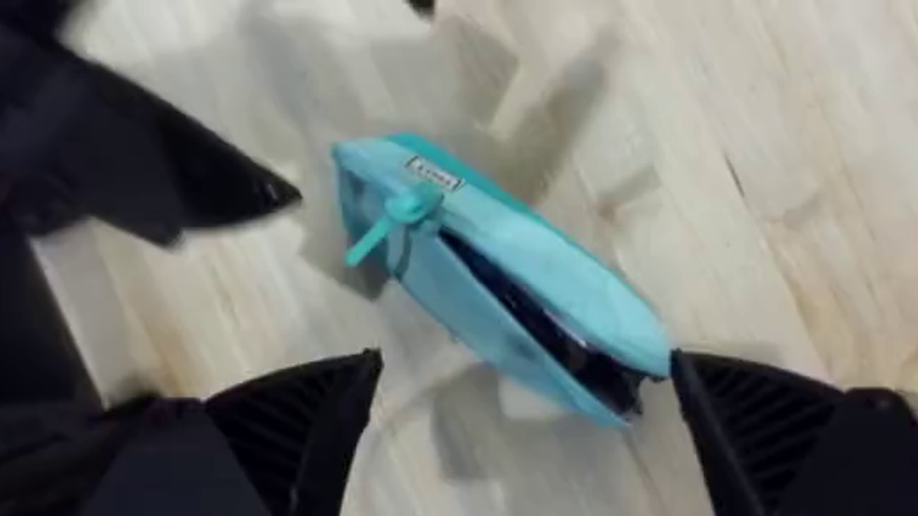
| the teal bag aperture needed | 8.6cm |
| camera depth of the teal bag | 35.7cm |
| the teal bag len | 22.3cm |
